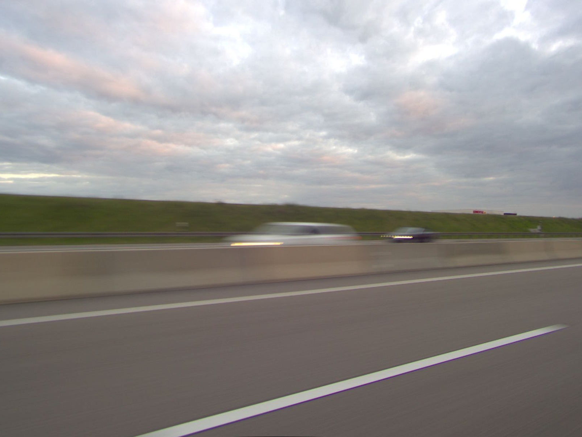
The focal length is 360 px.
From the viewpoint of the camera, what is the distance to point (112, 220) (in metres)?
27.3

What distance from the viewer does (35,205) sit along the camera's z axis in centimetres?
2582

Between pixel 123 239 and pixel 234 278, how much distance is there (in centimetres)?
2076

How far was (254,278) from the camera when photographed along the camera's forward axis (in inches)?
322

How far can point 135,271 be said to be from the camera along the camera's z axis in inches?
274

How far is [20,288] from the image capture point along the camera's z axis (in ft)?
19.5

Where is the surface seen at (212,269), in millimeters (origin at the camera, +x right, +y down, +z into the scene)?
(-1725, 1074, 7764)

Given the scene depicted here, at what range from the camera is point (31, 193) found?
90.7 feet

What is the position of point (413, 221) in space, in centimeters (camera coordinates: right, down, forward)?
(1556, 41, 4618)

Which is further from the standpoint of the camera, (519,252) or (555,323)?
(519,252)

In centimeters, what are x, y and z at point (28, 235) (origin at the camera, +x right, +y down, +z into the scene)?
(-1526, 93, 2041)

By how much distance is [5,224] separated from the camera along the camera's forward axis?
76.6 ft

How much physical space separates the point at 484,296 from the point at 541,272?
571cm

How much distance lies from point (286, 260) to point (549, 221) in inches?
2921

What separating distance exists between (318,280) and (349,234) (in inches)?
291

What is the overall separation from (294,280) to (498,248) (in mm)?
9305

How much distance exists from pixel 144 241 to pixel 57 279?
19031mm

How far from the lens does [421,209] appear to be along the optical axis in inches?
1998

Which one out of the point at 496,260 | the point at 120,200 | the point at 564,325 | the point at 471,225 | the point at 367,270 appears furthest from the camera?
the point at 471,225

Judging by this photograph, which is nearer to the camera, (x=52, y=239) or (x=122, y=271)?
(x=122, y=271)

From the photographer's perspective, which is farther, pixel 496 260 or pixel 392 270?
pixel 496 260

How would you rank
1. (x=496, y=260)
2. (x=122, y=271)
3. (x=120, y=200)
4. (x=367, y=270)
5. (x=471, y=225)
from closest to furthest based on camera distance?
1. (x=122, y=271)
2. (x=367, y=270)
3. (x=496, y=260)
4. (x=120, y=200)
5. (x=471, y=225)

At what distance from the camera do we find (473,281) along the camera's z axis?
30.6ft
